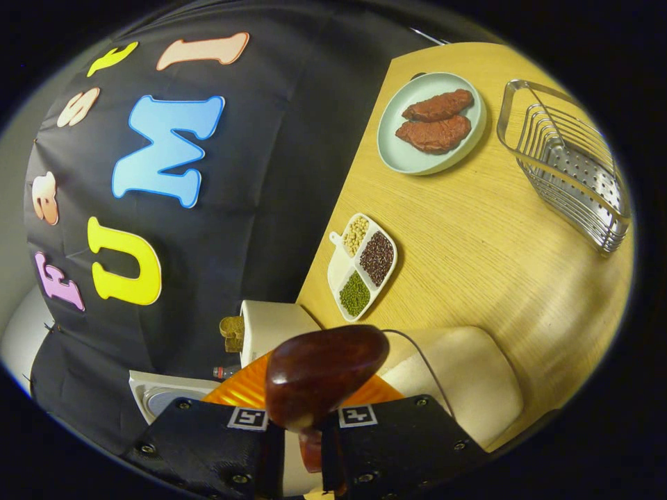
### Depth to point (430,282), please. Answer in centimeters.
I'd estimate 24.5 cm.

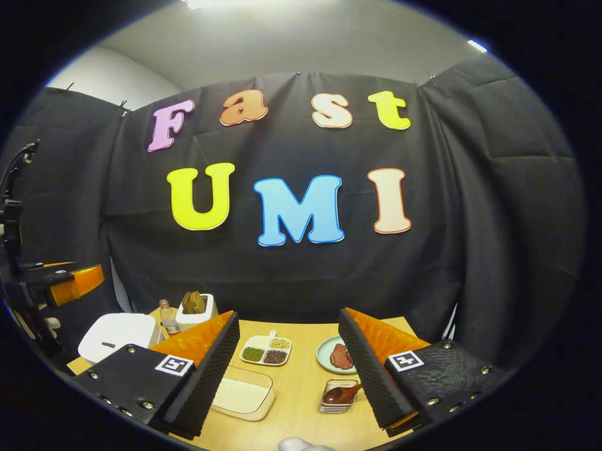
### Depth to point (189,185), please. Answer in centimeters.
I'd estimate 76.5 cm.

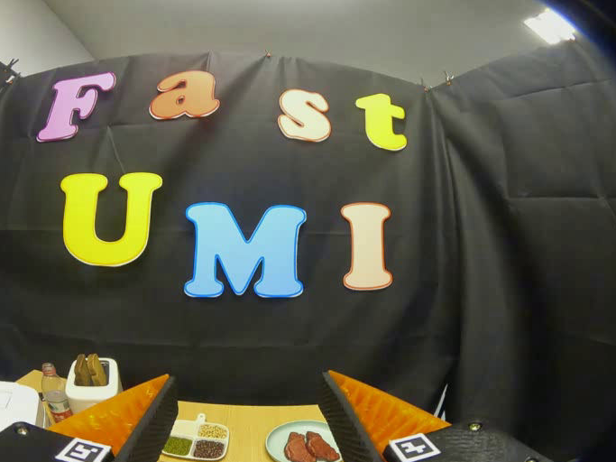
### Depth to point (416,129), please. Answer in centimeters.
I'd estimate 108.6 cm.

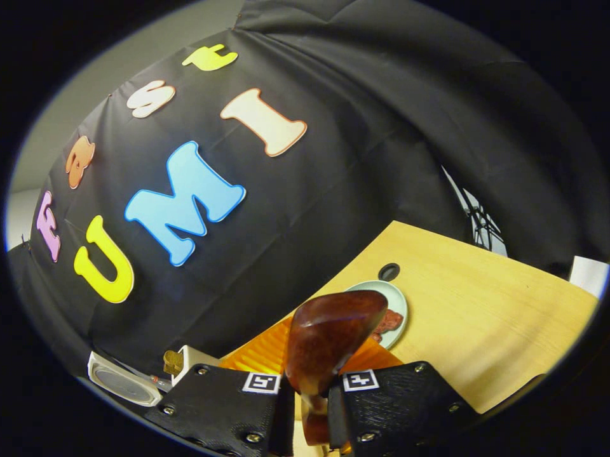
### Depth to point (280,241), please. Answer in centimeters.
I'd estimate 61.9 cm.

